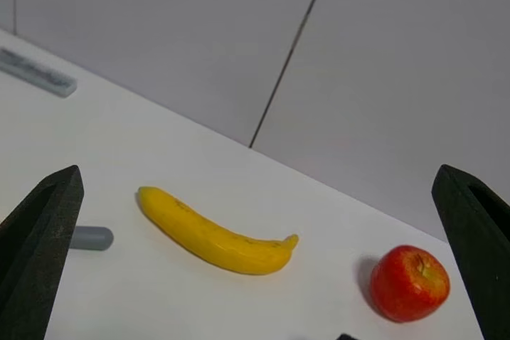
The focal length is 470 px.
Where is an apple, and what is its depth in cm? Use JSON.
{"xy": [410, 281], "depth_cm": 49.0}
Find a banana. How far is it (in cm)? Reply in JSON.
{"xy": [242, 255], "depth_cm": 49.8}
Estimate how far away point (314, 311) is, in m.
0.512
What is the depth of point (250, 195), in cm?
62.1
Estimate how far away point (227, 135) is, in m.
0.701
